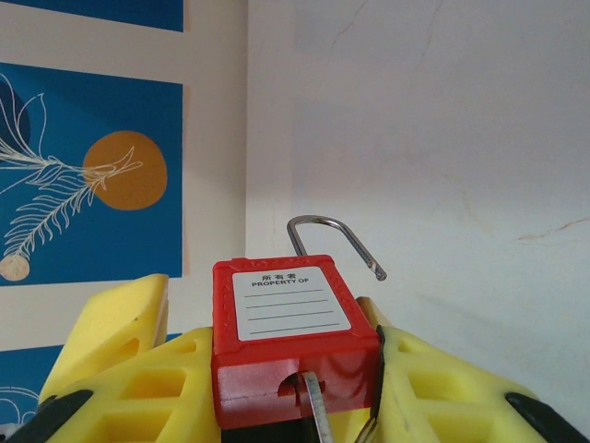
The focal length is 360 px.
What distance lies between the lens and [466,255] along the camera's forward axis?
0.217m

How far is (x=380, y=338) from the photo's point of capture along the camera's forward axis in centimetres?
8.2

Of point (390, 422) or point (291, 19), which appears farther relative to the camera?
point (291, 19)

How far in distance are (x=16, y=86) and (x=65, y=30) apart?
14.0 cm

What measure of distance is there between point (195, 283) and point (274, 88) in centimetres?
44.5

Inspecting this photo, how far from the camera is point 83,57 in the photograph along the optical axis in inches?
27.43

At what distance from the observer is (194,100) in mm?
768

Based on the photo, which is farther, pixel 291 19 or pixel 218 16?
pixel 218 16

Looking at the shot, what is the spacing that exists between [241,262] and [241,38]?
2.649ft

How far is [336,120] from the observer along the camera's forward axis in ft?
1.239

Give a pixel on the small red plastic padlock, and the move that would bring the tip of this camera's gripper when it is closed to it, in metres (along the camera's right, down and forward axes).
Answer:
(293, 323), offset (-0.001, -0.010, -0.010)

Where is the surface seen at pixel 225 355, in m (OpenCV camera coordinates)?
(-0.014, 0.028, 0.075)

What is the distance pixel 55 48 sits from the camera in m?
0.681

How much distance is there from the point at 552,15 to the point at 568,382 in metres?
0.171

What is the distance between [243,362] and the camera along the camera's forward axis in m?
0.075

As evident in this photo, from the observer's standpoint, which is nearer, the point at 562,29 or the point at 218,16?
the point at 562,29

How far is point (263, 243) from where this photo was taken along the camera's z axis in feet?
2.091

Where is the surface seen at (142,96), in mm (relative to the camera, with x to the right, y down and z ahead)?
(-308, -255, 735)
